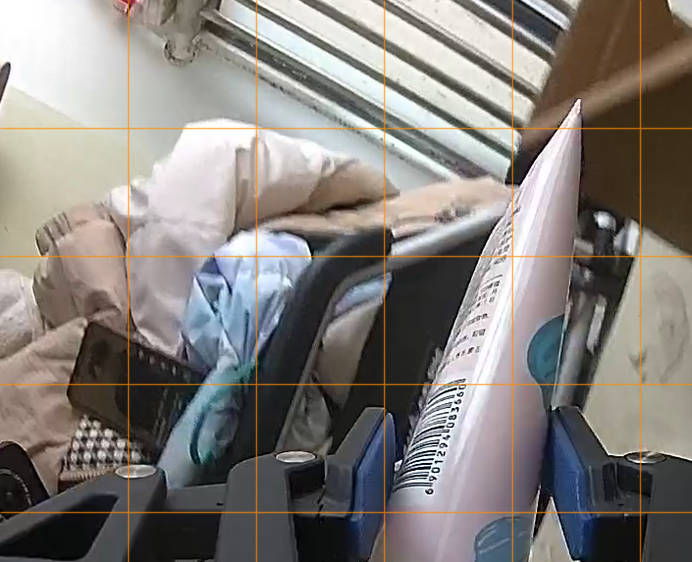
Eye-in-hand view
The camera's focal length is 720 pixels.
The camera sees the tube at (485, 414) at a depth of 12cm.
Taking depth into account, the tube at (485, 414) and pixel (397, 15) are 114cm apart.
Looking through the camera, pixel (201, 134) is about 68cm away.
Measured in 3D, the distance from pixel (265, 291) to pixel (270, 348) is 5cm.
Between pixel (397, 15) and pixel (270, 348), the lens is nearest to pixel (270, 348).
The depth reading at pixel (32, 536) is 7cm.
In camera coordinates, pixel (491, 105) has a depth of 129cm.
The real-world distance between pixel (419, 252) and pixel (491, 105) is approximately 83cm.
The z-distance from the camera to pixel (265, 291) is 52cm.
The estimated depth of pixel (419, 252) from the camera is 54cm.
